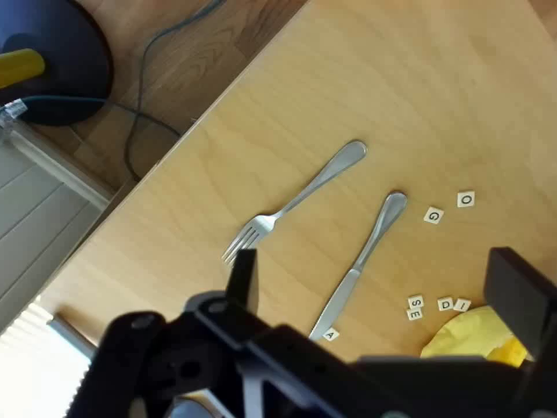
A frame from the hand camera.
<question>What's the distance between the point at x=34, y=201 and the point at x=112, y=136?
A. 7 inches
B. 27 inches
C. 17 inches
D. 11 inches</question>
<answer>D. 11 inches</answer>
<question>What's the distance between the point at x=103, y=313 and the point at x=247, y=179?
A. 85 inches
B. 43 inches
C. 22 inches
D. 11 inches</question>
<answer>D. 11 inches</answer>
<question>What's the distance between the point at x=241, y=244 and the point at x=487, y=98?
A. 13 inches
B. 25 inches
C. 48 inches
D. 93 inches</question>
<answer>A. 13 inches</answer>
